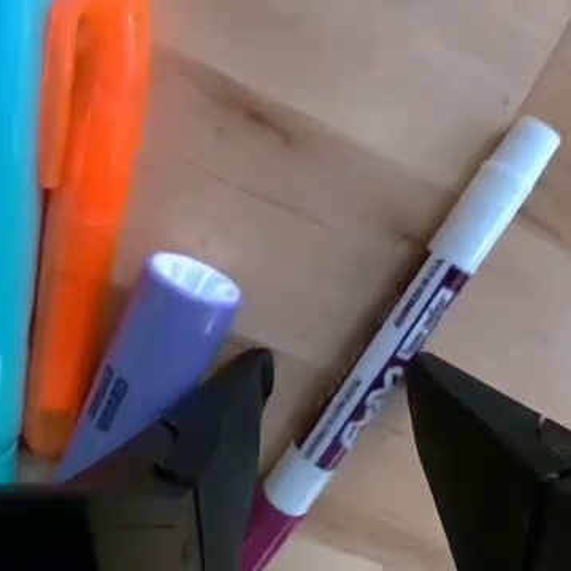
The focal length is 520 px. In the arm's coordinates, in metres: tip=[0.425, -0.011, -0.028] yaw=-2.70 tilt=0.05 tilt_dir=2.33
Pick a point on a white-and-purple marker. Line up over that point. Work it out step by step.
White-and-purple marker: at (389, 348)
Where the gripper would land: (337, 374)
Error right in the picture ≈ 0.008 m
Error up in the picture ≈ 0.014 m
Picture right, in the arm's axes = (cos(yaw), sin(yaw)) = (cos(-2.70), sin(-2.70)) = (-0.904, -0.427)
Picture up, in the arm's axes = (-sin(yaw), cos(yaw)) = (0.427, -0.904)
Move = error right × picture right + error up × picture up = 0.008 × (-0.904, -0.427) + 0.014 × (0.427, -0.904) = (-0.001, -0.016) m
New position = tip + move = (0.425, -0.011) + (-0.001, -0.016) = (0.424, -0.027) m
Distance to move = √((-0.001)² + (-0.016)²) = 0.016 m
Already lined up (within 0.02 m)? 0.016 < 0.02, so yes
